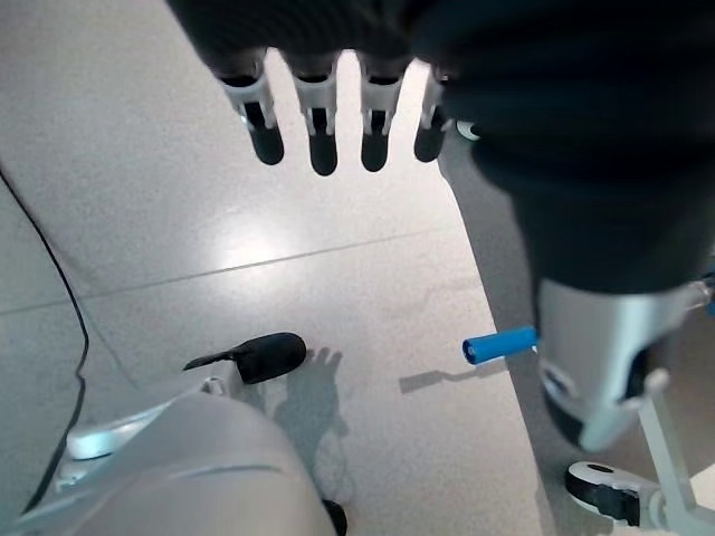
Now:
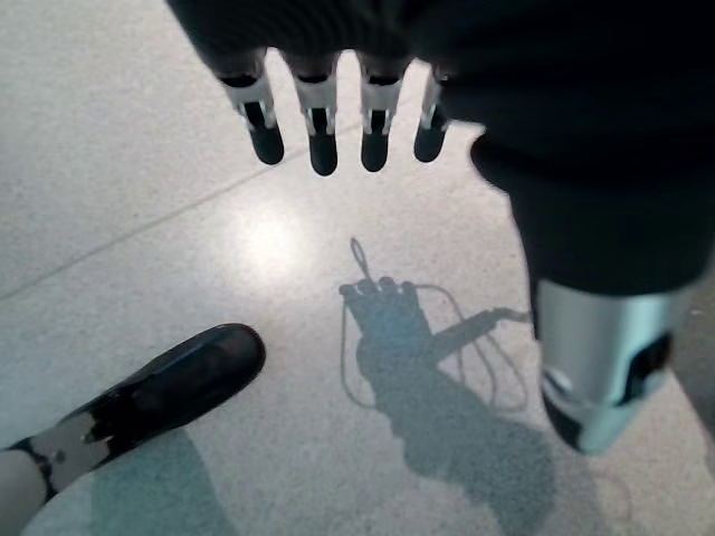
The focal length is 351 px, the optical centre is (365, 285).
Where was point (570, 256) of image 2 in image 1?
on the gripper
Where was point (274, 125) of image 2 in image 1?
on the gripper
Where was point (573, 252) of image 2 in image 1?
on the gripper
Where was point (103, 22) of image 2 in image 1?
hidden
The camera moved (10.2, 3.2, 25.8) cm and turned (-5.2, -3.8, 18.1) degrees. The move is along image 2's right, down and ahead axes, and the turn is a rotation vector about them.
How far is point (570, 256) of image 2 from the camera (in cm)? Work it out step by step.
Match in image 1: it moves with the camera, so can't triangulate
Estimated depth ≈ 9.6 cm
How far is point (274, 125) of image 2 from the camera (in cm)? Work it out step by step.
Match in image 1: it moves with the camera, so can't triangulate
Estimated depth ≈ 14.1 cm
